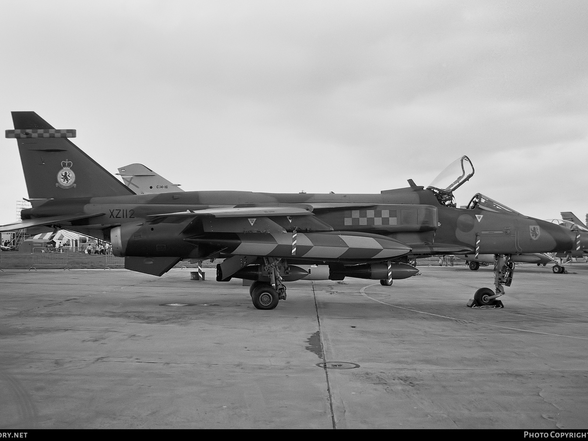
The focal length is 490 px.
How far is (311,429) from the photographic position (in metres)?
3.72

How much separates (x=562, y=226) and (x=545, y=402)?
8.67 m

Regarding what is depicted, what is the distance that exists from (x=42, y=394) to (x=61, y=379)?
53 centimetres

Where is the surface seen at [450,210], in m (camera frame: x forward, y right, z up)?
(11.86, 3.88, 0.24)

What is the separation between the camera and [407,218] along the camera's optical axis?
11433 millimetres

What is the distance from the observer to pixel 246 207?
38.9 ft

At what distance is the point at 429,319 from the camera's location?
9735 mm

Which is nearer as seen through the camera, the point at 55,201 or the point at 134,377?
the point at 134,377

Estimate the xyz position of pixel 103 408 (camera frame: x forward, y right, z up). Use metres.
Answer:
(4.21, -1.62, -1.60)

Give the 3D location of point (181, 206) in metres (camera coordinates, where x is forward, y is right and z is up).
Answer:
(12.34, -2.83, 0.35)

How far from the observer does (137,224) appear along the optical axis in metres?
11.3

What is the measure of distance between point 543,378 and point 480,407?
58.3 inches

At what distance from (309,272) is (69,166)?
6.86 meters

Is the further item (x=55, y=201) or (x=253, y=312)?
(x=55, y=201)

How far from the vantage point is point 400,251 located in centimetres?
1053

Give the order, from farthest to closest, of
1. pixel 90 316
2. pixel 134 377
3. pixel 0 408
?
pixel 90 316 → pixel 134 377 → pixel 0 408

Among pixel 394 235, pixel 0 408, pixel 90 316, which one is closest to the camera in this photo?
pixel 0 408

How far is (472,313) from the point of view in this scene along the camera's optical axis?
35.0ft

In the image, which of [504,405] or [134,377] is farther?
[134,377]

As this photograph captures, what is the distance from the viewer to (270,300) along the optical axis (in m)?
11.0

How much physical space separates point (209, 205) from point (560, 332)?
824 cm

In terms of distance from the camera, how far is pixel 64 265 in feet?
99.7

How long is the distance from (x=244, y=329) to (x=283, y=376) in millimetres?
3185
